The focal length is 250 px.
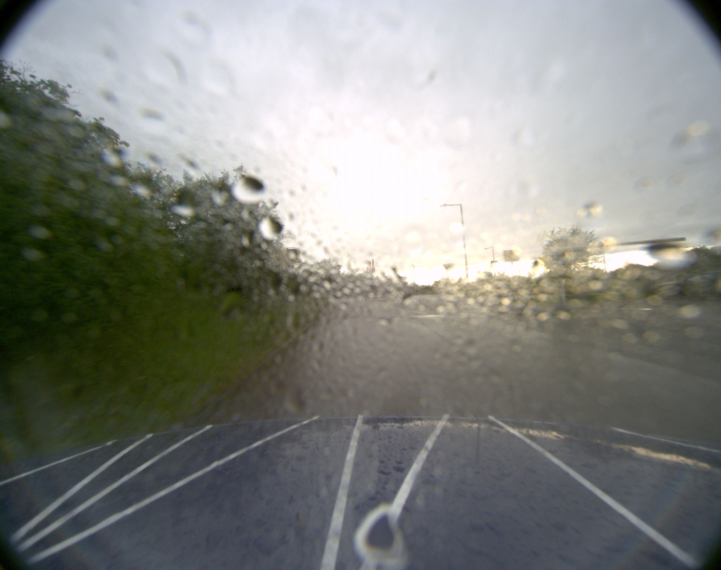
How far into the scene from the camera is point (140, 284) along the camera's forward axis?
318cm

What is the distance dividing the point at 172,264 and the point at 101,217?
1.08m

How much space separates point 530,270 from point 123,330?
307 feet

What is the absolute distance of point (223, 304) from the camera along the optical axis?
13.4 m

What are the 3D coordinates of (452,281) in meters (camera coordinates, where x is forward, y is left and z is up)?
(67.43, -24.19, 1.75)

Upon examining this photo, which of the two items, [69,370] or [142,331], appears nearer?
[69,370]

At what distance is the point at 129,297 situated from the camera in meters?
3.04

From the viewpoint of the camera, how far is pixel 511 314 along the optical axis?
10.4 m

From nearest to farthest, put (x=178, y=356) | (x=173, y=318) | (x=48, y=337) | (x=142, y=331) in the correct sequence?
(x=48, y=337)
(x=142, y=331)
(x=178, y=356)
(x=173, y=318)

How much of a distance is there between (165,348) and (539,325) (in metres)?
10.3

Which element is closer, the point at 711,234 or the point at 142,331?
the point at 142,331

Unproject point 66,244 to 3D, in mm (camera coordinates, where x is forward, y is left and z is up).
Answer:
(2654, 3095, 454)

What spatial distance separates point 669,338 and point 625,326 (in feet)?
4.75

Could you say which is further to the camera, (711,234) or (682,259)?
(682,259)

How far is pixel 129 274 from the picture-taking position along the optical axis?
9.76ft

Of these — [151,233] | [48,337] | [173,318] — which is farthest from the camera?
[173,318]

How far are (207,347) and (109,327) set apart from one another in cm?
315

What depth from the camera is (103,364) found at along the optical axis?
122 inches

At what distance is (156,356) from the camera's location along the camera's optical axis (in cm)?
423

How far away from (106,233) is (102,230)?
6.7 inches

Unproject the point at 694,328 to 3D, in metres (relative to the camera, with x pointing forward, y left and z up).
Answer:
(6.27, -8.23, -0.99)

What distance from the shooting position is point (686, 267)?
150 ft

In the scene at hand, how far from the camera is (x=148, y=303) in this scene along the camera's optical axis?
3.04 meters
